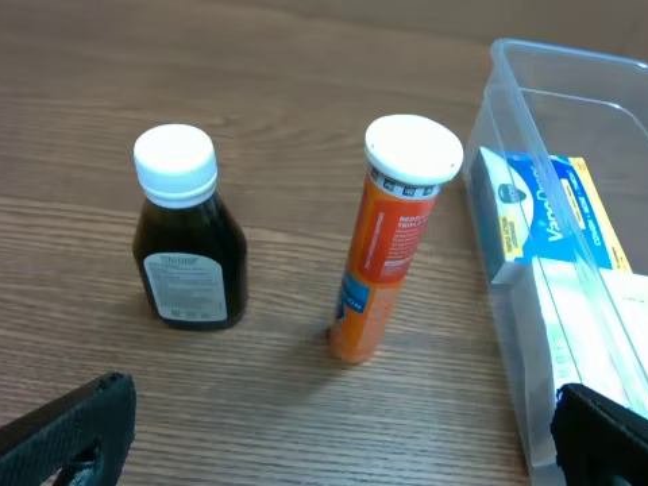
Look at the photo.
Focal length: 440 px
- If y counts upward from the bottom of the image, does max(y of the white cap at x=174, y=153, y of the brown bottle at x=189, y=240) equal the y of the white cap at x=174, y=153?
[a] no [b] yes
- b
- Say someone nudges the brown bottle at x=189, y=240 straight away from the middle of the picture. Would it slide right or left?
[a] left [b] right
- a
